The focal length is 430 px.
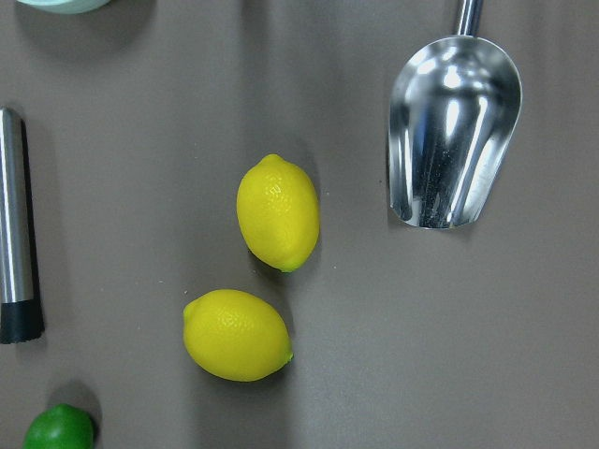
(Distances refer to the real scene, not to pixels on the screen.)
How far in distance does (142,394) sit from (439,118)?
349 millimetres

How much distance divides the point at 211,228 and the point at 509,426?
1.004ft

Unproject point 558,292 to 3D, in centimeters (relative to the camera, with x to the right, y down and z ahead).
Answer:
(21.5, 5.8, 36.0)

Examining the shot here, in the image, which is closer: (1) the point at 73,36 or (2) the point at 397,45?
(2) the point at 397,45

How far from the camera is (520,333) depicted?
363 mm

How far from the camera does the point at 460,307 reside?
367 millimetres

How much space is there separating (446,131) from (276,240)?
0.158 metres

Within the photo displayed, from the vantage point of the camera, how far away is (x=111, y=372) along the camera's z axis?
0.392 m

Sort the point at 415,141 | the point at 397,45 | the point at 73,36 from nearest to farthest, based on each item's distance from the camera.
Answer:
the point at 415,141 → the point at 397,45 → the point at 73,36

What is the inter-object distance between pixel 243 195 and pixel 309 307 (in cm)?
11.7

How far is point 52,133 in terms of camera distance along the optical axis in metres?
0.395

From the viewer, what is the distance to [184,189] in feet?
1.265

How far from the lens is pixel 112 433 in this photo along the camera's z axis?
0.393 metres

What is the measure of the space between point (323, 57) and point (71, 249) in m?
0.284

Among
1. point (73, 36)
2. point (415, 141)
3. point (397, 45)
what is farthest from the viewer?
point (73, 36)

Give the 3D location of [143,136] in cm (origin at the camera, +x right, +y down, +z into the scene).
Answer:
(-14.1, -7.8, 38.8)

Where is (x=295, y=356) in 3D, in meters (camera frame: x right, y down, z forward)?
(-0.005, 0.117, 0.379)

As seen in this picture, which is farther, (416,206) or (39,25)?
(39,25)

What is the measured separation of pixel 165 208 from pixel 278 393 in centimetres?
19.2

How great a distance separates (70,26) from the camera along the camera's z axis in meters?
0.394

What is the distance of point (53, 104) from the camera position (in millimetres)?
395

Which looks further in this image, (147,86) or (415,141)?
(147,86)

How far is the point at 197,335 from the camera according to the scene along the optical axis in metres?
0.329
